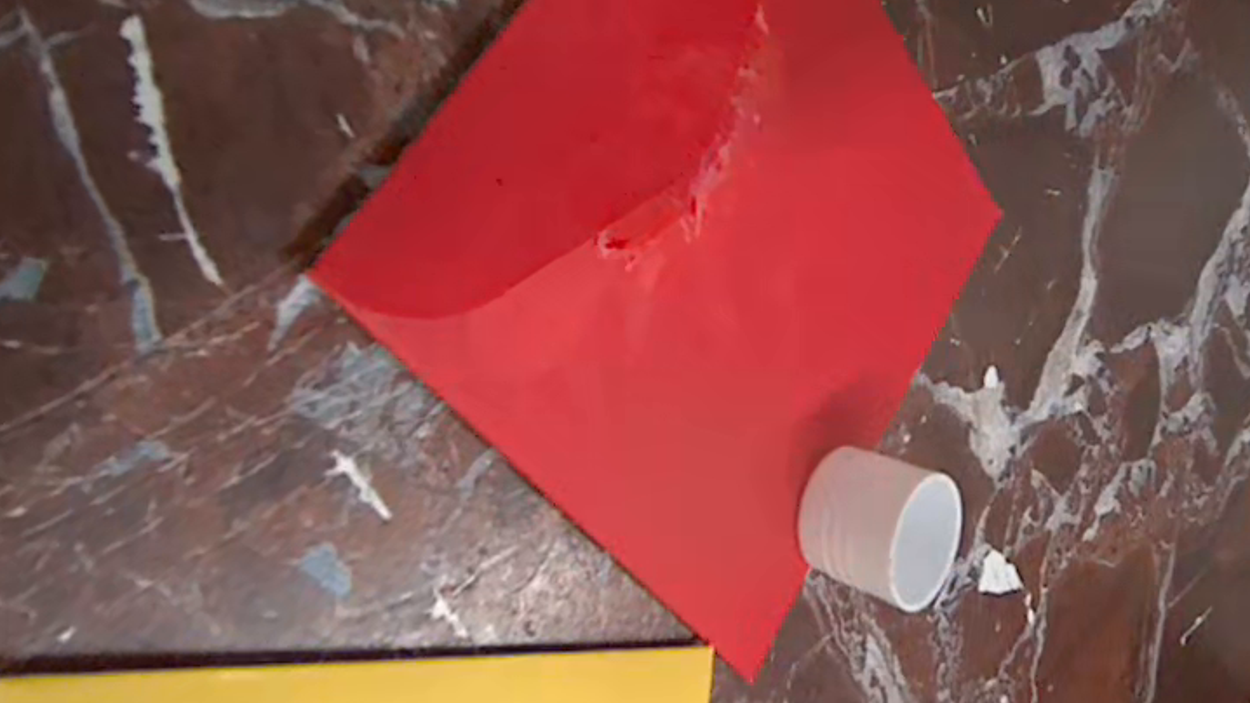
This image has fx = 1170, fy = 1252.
Return the name of the smaller real object: the red envelope or the white cap located at (878, 528). -> The white cap
For the white cap located at (878, 528), the stationary target, which direction must the red envelope be moved horizontally in the image? -> Right
If the robot picked up the white cap located at (878, 528) and carried it over to the red envelope, would it move up or down in the image? -> Up
